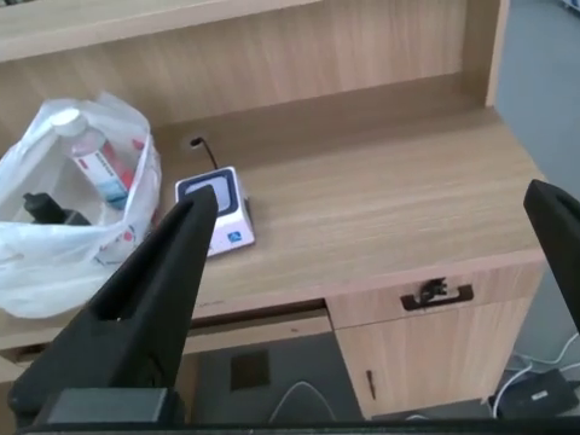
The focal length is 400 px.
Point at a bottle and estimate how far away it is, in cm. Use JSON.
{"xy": [110, 174], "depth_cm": 58.6}
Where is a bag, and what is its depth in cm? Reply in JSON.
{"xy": [32, 270], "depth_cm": 48.3}
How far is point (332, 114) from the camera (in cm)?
76.1
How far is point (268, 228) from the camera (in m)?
0.60
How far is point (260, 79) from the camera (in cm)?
72.8
